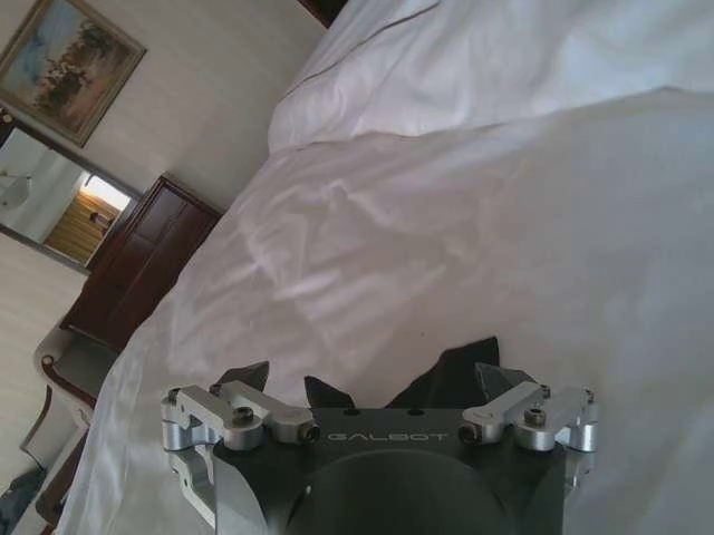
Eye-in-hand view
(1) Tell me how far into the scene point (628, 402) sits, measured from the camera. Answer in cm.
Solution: 17.9 centimetres
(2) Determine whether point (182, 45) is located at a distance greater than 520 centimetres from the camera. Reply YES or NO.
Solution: NO
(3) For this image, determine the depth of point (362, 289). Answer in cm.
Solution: 42.6 centimetres
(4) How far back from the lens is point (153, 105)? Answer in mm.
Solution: 2999 millimetres
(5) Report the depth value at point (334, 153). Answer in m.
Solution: 0.766 metres
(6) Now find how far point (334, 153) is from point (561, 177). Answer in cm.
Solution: 53.4 centimetres
